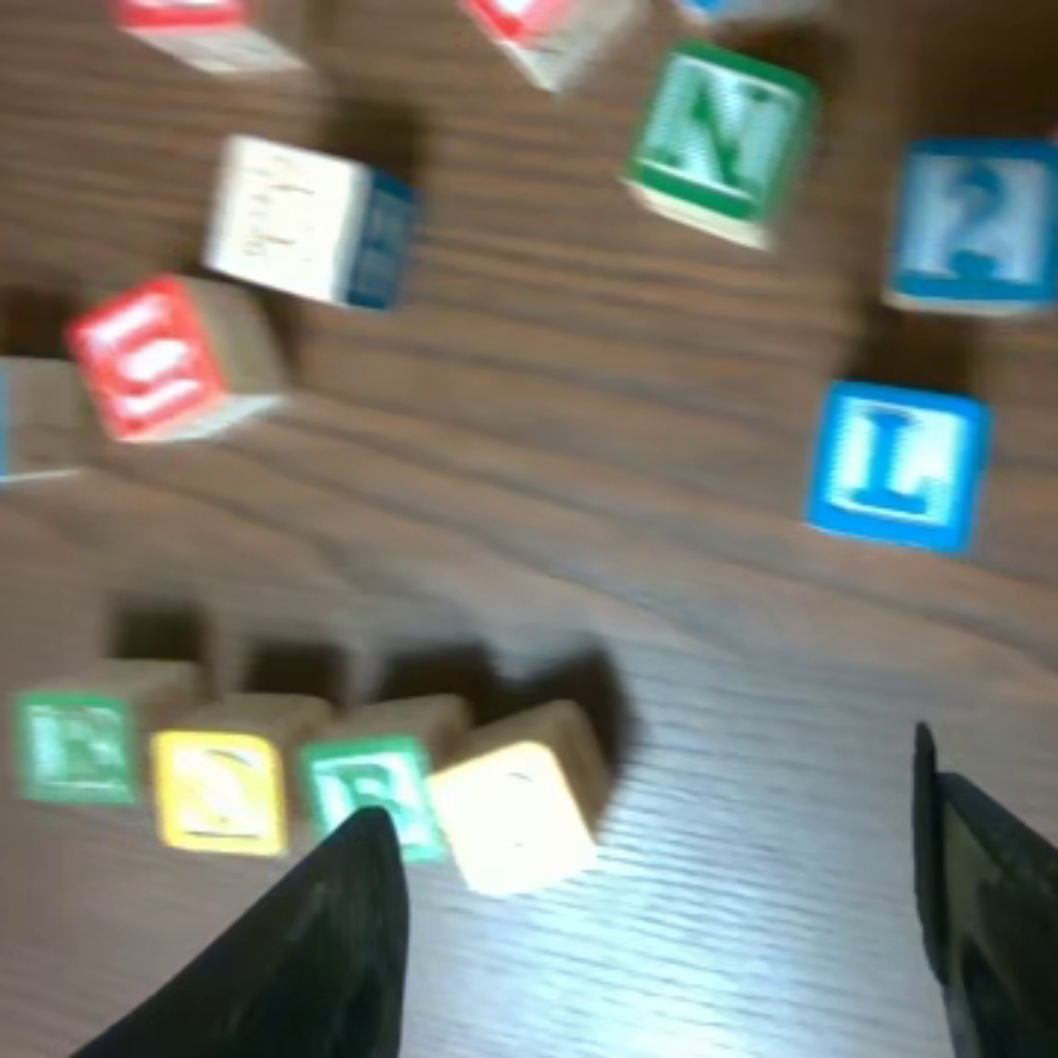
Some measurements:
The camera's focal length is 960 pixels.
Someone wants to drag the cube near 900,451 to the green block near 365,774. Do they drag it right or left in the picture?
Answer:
Left
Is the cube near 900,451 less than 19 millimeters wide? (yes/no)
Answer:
No
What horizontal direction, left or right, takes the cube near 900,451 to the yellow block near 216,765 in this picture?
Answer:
Left
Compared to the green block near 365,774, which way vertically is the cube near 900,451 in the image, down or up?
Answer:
Up
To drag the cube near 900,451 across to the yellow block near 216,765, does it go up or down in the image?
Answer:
Down
